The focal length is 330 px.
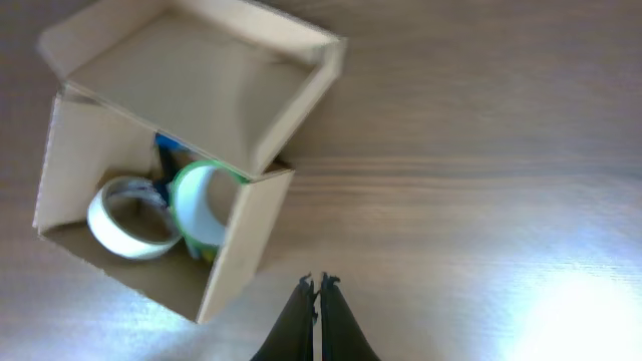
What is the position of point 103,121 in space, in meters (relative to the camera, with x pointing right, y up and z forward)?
(-0.207, 0.056, 0.311)

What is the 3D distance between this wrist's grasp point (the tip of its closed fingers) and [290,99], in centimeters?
22.0

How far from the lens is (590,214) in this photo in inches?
10.72

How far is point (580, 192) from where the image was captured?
272 millimetres

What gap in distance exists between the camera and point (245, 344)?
38.4cm

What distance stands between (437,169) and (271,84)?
173 millimetres

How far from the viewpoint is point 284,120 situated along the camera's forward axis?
27.5 cm

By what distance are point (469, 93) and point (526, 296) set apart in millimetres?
191

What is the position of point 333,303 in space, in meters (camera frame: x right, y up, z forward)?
(0.004, -0.029, 0.077)

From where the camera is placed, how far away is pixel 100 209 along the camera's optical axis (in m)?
0.31

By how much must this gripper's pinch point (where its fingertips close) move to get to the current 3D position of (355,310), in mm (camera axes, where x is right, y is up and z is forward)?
(39, -102, 246)

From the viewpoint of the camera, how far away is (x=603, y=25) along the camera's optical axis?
0.25m

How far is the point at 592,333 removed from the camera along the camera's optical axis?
0.933 feet

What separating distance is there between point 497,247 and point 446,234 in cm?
4.5

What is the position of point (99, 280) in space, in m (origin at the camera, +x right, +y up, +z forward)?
(-0.293, -0.135, 0.432)

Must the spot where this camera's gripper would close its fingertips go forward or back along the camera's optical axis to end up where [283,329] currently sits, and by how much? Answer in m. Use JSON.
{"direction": "back", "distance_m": 0.029}

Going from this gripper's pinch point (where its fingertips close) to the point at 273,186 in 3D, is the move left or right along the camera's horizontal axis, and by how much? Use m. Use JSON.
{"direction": "left", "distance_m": 0.041}

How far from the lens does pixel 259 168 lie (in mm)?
257

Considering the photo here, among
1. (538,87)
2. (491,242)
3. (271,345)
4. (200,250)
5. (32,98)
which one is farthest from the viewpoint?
(32,98)

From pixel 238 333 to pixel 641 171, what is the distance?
0.42 metres

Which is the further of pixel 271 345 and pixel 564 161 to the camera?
pixel 564 161

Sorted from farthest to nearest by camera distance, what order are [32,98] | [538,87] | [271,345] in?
[32,98], [538,87], [271,345]

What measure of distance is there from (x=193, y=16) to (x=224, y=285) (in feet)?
0.91

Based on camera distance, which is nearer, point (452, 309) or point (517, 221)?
point (517, 221)

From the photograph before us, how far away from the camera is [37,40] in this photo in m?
0.41

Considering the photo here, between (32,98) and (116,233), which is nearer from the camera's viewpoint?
(116,233)

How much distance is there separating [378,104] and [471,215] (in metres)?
0.13
